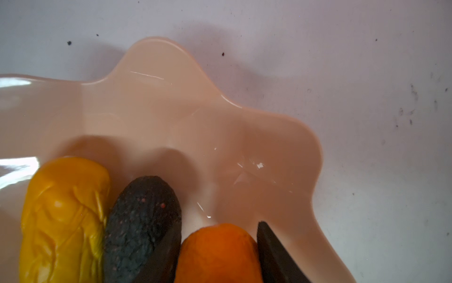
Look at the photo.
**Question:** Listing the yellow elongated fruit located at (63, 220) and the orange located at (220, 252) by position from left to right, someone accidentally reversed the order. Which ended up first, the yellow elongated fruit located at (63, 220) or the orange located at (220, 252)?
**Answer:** the orange

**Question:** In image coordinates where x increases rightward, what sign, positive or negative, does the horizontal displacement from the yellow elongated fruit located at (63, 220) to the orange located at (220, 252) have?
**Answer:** positive

